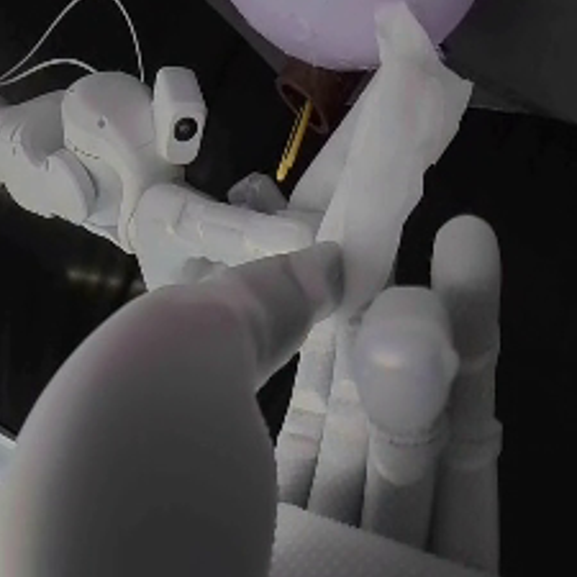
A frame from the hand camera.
Q1. Guess how far the spot at pixel (x=214, y=173) is from the lens. Report lengths in cm.
A1. 113.2

Q2. Who's closer to the camera, the spot at pixel (x=298, y=21) or the spot at pixel (x=3, y=411)?
A2. spot at pixel (x=298, y=21)

Q3. distance camera the spot at pixel (x=429, y=8)
Report lengths in cm.
A3. 14.7

Q4. How far does the spot at pixel (x=11, y=347) lie from the point of view of this shot? Report lengths in cm.
A4. 106.1

